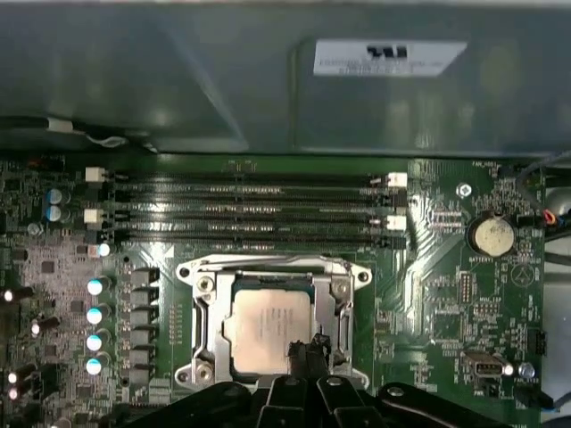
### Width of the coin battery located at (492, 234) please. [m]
0.024 m.

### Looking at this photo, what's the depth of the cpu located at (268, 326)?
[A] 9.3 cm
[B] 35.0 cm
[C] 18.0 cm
[C] 18.0 cm

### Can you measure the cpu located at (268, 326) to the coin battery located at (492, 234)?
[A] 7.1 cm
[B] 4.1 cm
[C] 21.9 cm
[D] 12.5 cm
[D] 12.5 cm

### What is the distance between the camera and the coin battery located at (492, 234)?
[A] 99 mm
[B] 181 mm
[B] 181 mm

